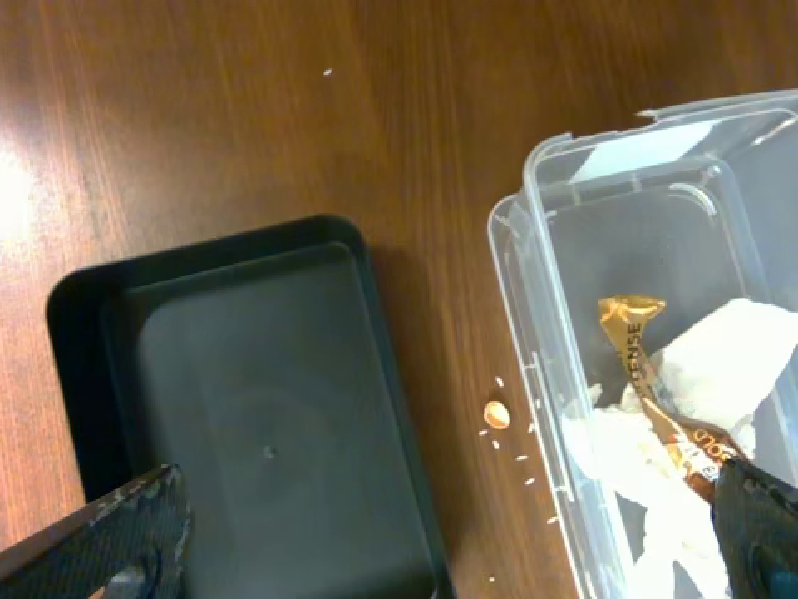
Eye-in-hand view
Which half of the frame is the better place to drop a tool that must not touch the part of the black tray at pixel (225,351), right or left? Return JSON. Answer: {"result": "right"}
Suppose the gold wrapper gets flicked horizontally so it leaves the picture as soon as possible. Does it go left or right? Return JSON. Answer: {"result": "right"}
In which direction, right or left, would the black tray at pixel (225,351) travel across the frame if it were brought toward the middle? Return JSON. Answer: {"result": "right"}
